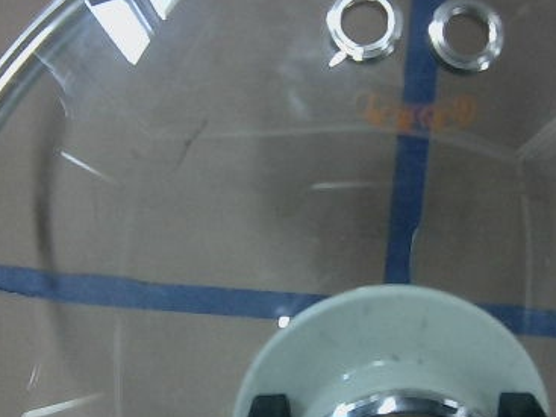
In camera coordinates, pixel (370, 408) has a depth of 12.2 cm.
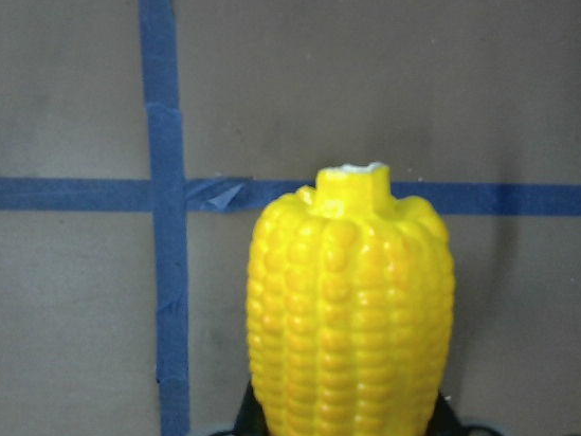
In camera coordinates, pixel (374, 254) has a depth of 10.1 cm.
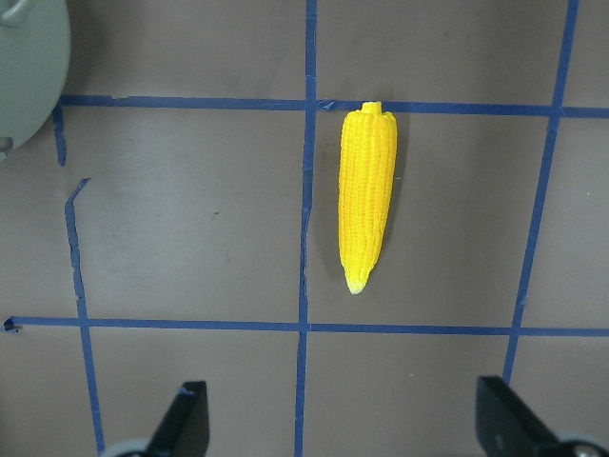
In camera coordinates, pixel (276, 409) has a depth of 52.5 cm.
